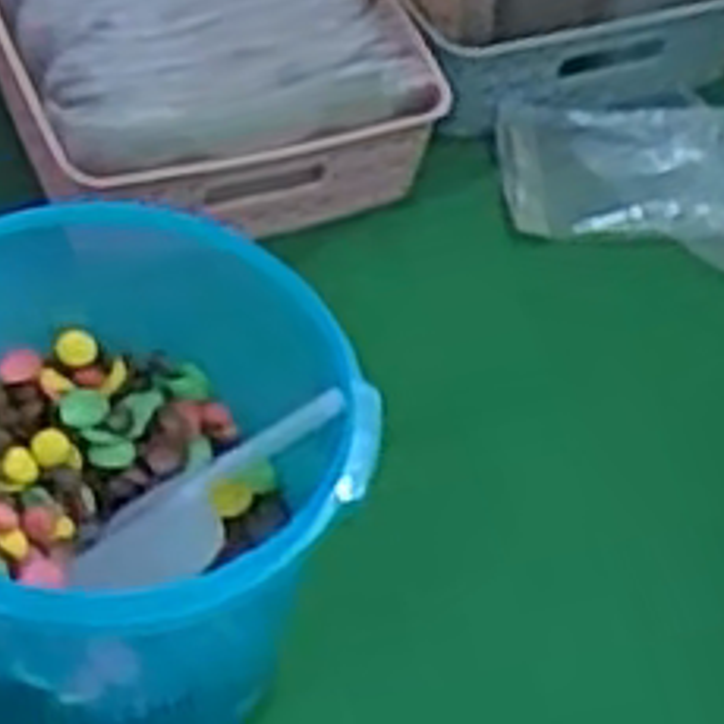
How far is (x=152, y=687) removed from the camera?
74.2 centimetres

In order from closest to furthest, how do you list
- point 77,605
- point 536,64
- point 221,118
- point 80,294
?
point 77,605, point 80,294, point 221,118, point 536,64

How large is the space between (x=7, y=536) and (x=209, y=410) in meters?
0.128

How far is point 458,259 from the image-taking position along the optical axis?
1054 millimetres

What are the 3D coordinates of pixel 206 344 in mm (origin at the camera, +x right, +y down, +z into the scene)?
(-70, -8, 821)

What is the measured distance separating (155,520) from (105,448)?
3.34 inches

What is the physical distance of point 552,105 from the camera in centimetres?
108.9

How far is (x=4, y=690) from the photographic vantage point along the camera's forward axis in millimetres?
736

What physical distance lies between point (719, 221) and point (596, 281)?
76mm

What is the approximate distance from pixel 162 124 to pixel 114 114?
0.027 m

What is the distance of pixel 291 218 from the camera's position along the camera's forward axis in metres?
1.022

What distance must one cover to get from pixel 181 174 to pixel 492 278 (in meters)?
0.200

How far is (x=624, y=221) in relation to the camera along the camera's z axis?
106.0 cm

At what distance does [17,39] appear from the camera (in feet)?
3.254

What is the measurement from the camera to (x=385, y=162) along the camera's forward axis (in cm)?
102.2

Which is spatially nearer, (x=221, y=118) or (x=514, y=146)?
(x=221, y=118)

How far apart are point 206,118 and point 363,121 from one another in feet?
0.284

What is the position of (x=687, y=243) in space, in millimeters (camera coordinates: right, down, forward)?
(182, -67, 1050)

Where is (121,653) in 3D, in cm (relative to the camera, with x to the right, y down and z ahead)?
(-9.8, 11.9, 73.8)

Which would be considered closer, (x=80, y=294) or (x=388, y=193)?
(x=80, y=294)

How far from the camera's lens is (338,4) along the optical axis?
1.035m

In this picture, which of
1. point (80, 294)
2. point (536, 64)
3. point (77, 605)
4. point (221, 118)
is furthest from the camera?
point (536, 64)

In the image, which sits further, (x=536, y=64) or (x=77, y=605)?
(x=536, y=64)
